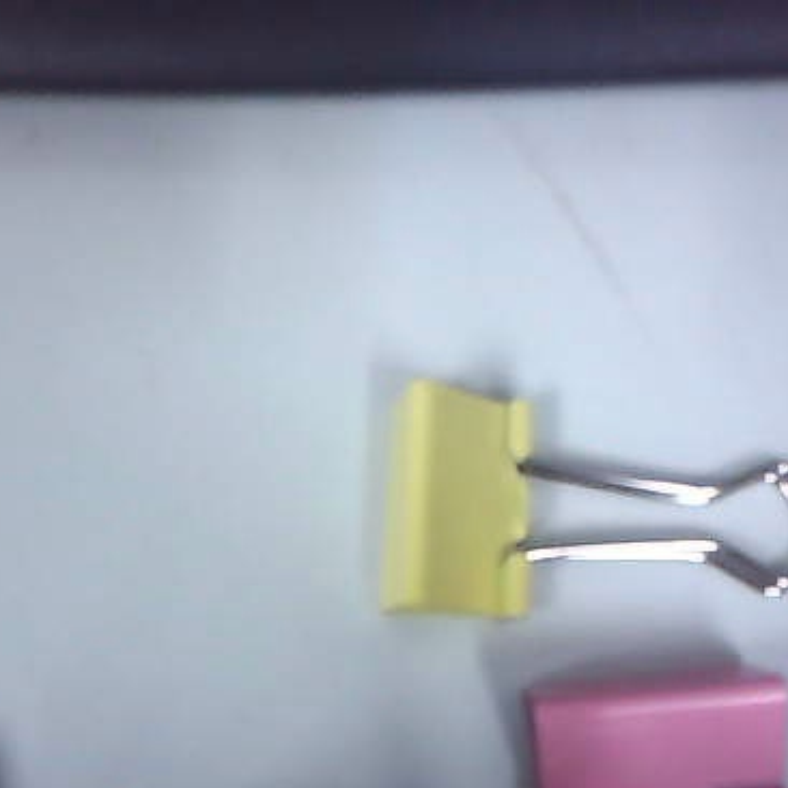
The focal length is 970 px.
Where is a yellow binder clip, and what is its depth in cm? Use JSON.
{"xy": [461, 547], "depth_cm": 9.9}
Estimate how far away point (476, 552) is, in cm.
10.0
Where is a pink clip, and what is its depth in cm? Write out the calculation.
Pixel: (649, 752)
Edges: (536, 763), (783, 744)
Size in the image = sqrt((783 - 536)^2 + (763 - 744)^2) = 248 px
Actual size ≈ 2.5 cm
Distance from the camera = focal length * actual size / size in the image = 970 * 2.5 / 248 = 9.8 cm
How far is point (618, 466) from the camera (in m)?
0.10
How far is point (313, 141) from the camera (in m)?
0.12
